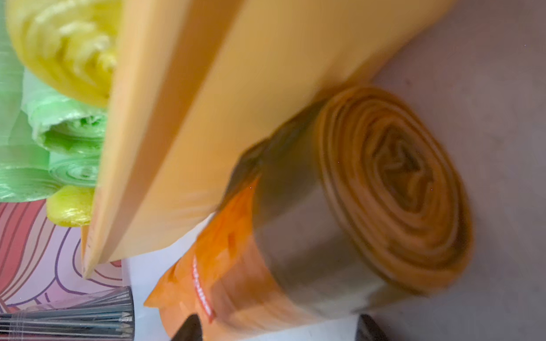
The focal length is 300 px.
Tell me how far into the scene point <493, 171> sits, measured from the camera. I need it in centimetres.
Its depth is about 6.7 cm.
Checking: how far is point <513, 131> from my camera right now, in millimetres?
It's roughly 64 mm from the lens.
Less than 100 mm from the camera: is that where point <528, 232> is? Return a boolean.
True
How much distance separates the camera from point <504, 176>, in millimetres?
Looks like 66 mm.
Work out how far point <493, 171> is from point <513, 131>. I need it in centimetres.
0.9 cm
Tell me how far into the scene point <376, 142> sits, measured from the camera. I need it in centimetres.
Close to 6.1 cm.
